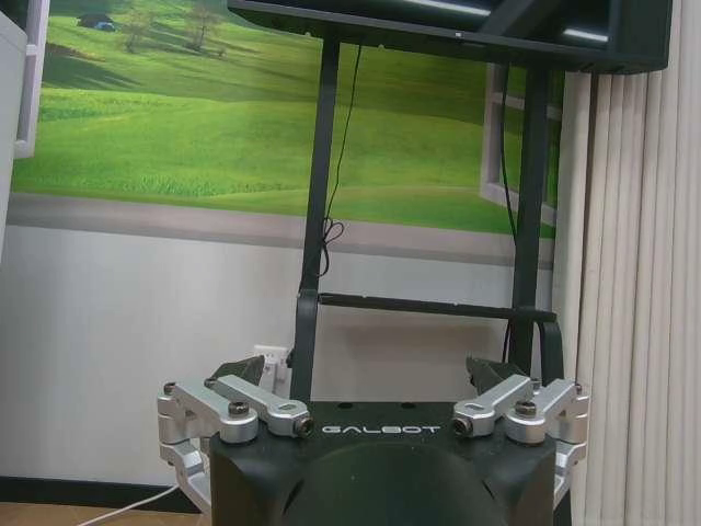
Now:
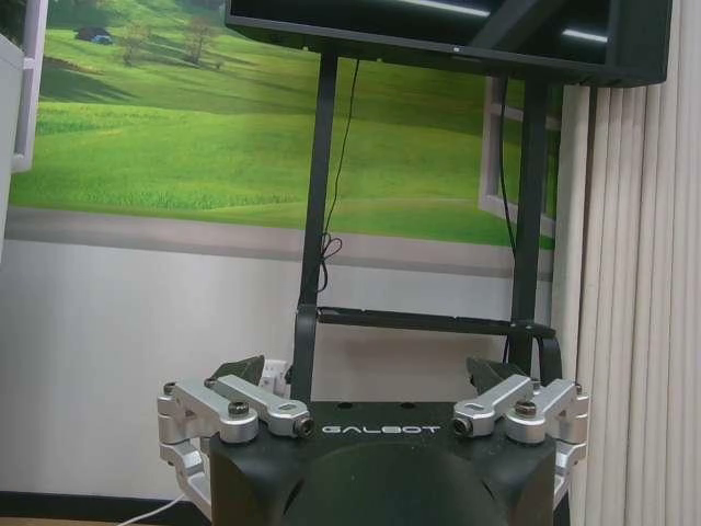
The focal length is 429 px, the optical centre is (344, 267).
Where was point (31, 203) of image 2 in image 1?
[33, 189]
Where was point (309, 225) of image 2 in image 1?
[310, 211]
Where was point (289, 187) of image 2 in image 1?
[291, 175]
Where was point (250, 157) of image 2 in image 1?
[252, 144]
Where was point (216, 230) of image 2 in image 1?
[217, 217]
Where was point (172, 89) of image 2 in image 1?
[174, 76]
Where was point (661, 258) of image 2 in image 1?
[661, 245]
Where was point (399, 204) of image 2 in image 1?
[400, 192]
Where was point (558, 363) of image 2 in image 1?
[559, 350]
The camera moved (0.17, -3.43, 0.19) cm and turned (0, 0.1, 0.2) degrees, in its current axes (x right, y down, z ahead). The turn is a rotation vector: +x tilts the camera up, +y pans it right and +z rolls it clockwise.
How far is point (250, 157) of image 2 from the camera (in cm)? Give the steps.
Match in image 1: (252, 144)
Lens distortion: small
Without the rotation = (252, 144) rotated by (0, -0.1, -0.2) degrees = (251, 144)
Disparity in y = 144 - 157 = -13 px
Pixels from centre = 144 - 267 = -123 px
Depth = (focal length * move down - pixels from centre * move ahead) / disparity = (429 * (-3.43) - (-123) * 0.19) / (-13) = (-1471.47 - (-23.37)) / (-13) = -1448.1 / (-13) = 111.4 cm
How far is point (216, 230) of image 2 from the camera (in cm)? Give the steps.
Match in image 1: (217, 217)
Lens distortion: small
Without the rotation = (217, 217) rotated by (0, -0.1, -0.2) degrees = (216, 217)
Disparity in y = 217 - 230 = -13 px
Pixels from centre = 217 - 267 = -50 px
Depth = (focal length * move down - pixels from centre * move ahead) / disparity = (429 * (-3.43) - (-50) * 0.19) / (-13) = (-1471.47 - (-9.5)) / (-13) = -1461.97 / (-13) = 112.5 cm
